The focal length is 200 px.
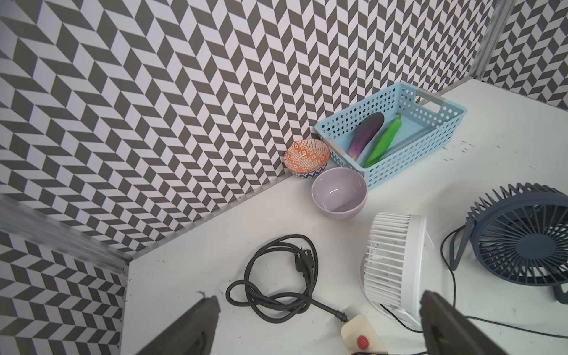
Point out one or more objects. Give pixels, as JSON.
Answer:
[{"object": "coiled black cord", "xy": [269, 299]}]

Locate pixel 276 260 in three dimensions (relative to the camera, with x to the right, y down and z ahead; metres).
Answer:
(-0.033, 0.147, 0.405)

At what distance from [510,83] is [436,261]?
0.68 metres

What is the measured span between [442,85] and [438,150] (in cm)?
33.9

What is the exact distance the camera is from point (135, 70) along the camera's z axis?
32.6cm

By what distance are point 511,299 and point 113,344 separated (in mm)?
704

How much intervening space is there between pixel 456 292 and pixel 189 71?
568 millimetres

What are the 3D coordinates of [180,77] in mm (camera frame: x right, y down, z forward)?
(-206, -180, 361)

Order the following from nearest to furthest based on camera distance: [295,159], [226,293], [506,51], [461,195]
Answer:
1. [226,293]
2. [461,195]
3. [295,159]
4. [506,51]

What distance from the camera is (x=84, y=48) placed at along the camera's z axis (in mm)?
287

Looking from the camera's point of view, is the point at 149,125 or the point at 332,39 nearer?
the point at 149,125

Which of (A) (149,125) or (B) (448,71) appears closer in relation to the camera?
(A) (149,125)

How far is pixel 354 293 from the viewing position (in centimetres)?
34.3

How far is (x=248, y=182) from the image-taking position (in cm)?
56.7

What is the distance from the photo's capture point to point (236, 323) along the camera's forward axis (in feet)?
1.16

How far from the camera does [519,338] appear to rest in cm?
27.3

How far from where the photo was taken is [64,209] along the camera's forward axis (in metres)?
0.40

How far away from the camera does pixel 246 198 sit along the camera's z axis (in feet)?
1.84
